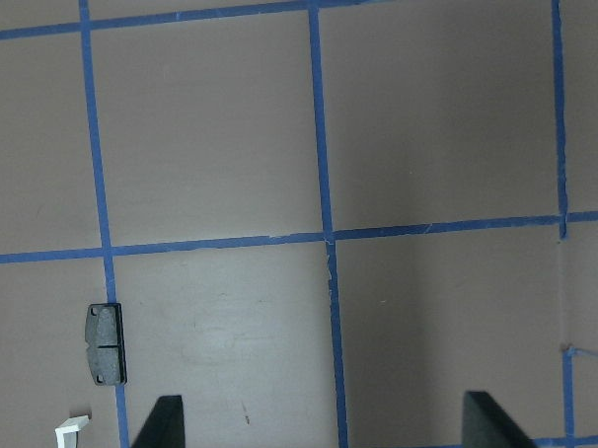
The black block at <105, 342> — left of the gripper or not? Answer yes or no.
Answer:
Yes.
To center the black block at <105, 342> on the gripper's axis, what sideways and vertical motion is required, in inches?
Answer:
8.2 in to the left, 3.6 in down.
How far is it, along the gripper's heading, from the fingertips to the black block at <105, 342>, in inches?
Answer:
About 12.6 in.
